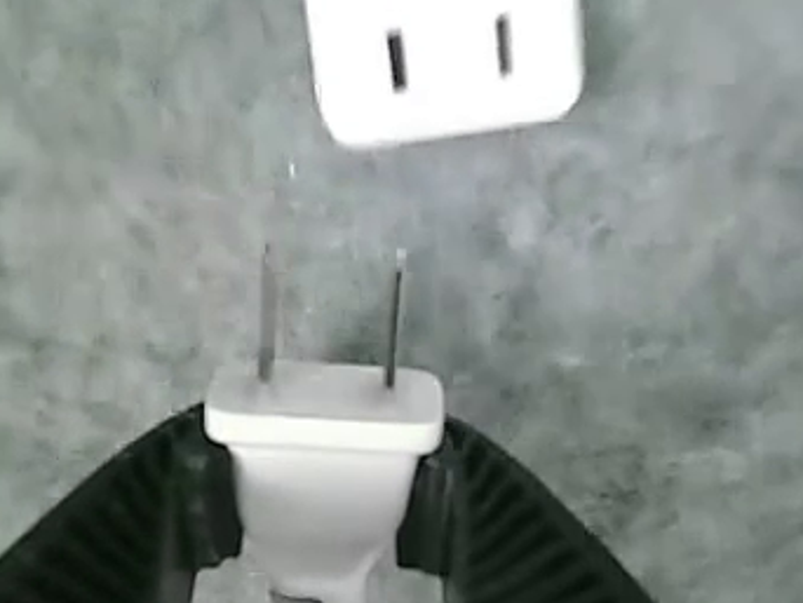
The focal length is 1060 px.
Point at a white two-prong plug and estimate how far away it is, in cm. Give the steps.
Location: (325, 437)
Edges: (206, 433), (405, 505)
Size in the image = sqrt((405 - 206)^2 + (505 - 433)^2) = 212 px
True size ≈ 2.5 cm
Distance from the camera = focal length * true size / size in the image = 1060 * 2.5 / 212 = 12.5 cm
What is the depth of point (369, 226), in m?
0.15
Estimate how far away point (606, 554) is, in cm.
10.5
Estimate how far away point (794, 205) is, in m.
0.15
